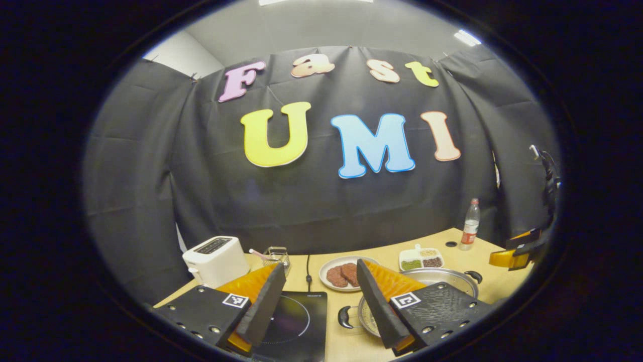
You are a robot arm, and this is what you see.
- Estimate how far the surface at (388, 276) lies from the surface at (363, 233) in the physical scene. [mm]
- 665 millimetres
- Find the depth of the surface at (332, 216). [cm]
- 72.7 centimetres
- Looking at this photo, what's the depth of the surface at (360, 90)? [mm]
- 733 millimetres
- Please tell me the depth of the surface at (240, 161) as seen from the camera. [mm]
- 713 millimetres
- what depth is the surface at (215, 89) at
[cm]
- 74.0 centimetres
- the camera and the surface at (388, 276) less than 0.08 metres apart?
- no
